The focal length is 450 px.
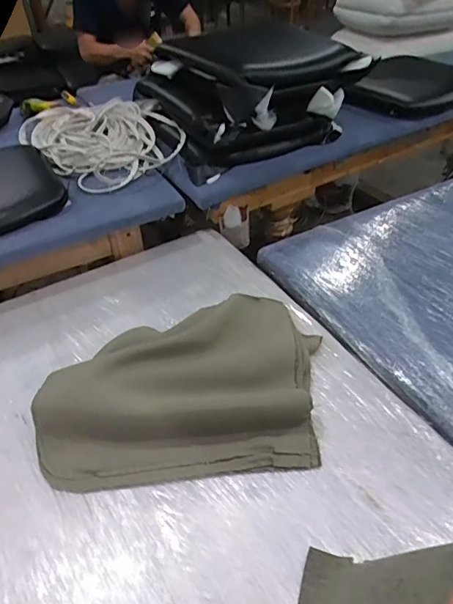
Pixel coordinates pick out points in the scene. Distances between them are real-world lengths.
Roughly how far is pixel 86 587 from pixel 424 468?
546 millimetres

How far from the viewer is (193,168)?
122.6cm

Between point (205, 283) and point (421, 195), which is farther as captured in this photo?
point (421, 195)

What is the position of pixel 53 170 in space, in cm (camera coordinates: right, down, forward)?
(-47.2, -36.0, 124.1)

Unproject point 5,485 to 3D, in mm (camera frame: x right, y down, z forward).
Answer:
(-366, 304, 751)

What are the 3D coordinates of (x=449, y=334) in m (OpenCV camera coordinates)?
(0.460, 0.067, 0.934)

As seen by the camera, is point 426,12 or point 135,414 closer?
point 135,414

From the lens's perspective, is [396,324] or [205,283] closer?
[396,324]

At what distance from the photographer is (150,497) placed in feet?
2.38

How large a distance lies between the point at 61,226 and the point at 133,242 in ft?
0.60

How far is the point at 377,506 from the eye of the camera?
2.283 ft

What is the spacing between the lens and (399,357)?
904 millimetres

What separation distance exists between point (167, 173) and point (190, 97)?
208 millimetres

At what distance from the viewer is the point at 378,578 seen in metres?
0.53

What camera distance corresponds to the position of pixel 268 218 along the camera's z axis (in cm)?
145.5

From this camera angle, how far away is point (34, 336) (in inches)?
39.18

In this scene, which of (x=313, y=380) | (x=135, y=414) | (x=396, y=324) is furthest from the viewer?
(x=396, y=324)

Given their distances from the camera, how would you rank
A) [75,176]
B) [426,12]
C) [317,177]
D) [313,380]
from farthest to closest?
[426,12]
[317,177]
[75,176]
[313,380]

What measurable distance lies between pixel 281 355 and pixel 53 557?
0.50 m

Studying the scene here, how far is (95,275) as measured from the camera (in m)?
1.13

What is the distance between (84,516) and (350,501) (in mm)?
415

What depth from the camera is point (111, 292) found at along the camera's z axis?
1.09 metres

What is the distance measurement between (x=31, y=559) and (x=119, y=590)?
5.66 inches
